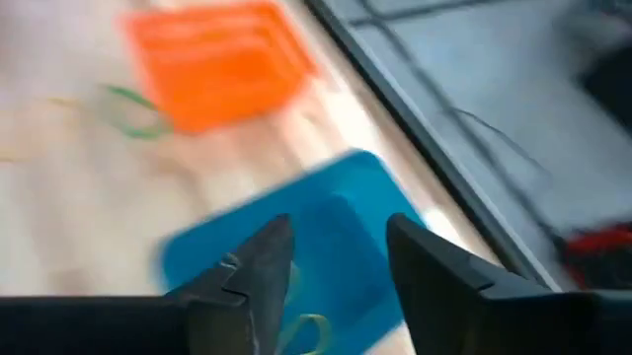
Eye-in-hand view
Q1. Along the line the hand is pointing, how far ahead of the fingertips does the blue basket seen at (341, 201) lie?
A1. Something like 19.2 centimeters.

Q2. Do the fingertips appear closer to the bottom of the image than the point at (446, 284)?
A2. No.

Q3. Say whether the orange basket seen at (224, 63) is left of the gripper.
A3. yes

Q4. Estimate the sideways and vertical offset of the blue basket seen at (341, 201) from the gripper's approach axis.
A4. Move the gripper 1.5 centimeters right and 8.0 centimeters down.

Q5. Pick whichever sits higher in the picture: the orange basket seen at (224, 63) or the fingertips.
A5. In the picture, the orange basket seen at (224, 63) appears higher than the fingertips.

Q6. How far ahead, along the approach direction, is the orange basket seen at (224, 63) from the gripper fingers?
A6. Still 28.7 centimeters.

